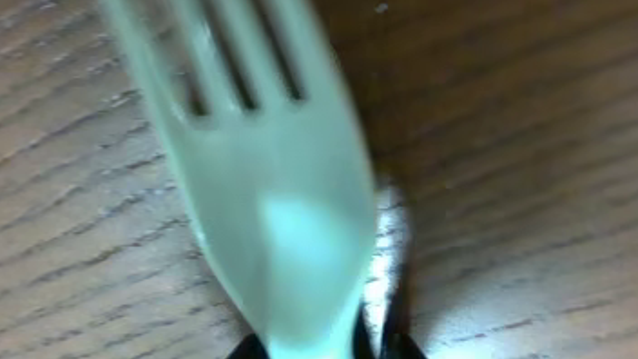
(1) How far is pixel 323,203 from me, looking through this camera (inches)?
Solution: 3.0 in
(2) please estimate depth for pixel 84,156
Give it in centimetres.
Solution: 8.1 cm
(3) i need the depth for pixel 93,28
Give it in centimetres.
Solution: 7.2 cm
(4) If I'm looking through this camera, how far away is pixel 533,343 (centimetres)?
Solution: 9.0 cm
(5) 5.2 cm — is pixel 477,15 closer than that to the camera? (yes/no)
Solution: No
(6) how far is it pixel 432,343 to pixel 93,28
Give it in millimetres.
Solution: 66 mm
